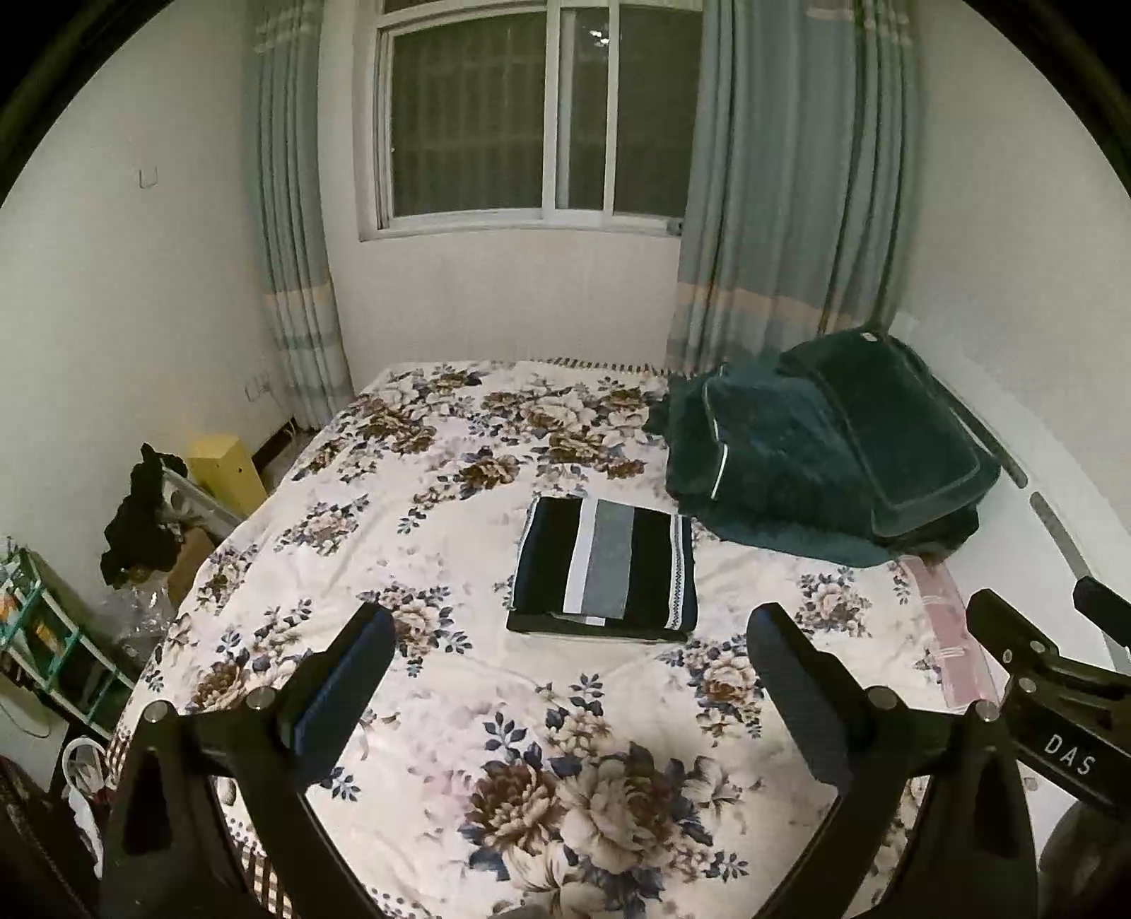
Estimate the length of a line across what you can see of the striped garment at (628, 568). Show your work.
Real size ~ 30.3 cm
Endpoints: (518, 563), (693, 572)
Apparent size = sqrt((693 - 518)**2 + (572 - 563)**2) = 175 px
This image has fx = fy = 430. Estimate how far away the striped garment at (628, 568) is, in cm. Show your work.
Distance = focal length * real size / apparent size = 430 * 30.3 / 175 = 74.5 cm
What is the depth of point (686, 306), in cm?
142.3
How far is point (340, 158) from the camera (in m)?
1.276
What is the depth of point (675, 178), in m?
1.333
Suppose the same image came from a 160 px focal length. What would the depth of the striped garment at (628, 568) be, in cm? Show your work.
Distance = focal length * real size / apparent size = 160 * 30.3 / 175 = 27.7 cm
